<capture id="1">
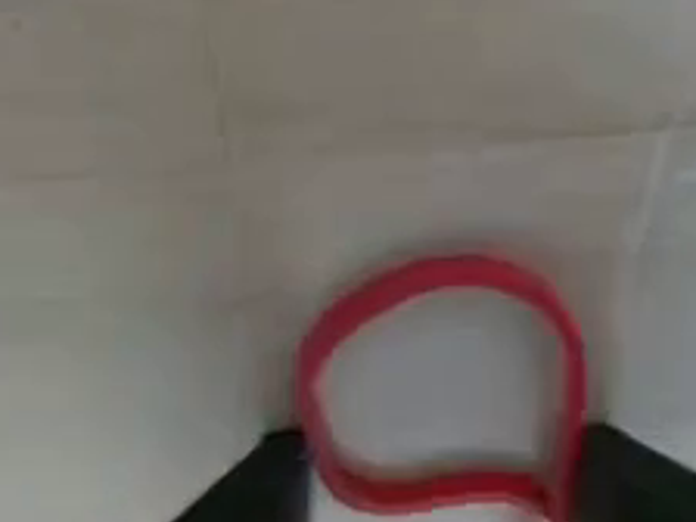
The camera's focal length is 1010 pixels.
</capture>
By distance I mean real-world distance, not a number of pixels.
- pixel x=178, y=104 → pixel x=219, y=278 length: 1.8cm
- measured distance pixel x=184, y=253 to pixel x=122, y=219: 0.6cm
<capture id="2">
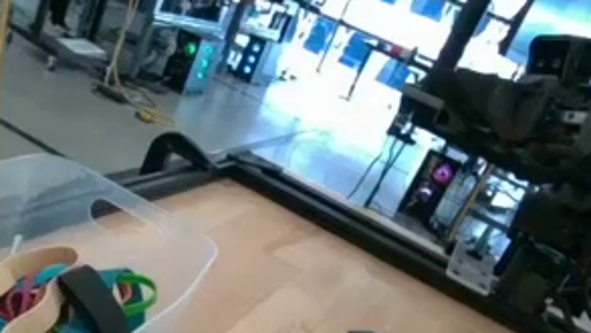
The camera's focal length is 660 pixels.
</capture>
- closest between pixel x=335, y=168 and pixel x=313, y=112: pixel x=335, y=168
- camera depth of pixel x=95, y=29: 409.9cm
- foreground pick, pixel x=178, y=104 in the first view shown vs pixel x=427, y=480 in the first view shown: pixel x=178, y=104 in the first view shown
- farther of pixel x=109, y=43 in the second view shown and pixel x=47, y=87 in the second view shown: pixel x=109, y=43 in the second view shown
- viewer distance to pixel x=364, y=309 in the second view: 61.8cm
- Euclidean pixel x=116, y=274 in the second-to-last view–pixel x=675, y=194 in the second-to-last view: 5.2cm
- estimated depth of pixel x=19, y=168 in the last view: 39.0cm
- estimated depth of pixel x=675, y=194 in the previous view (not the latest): 9.3cm
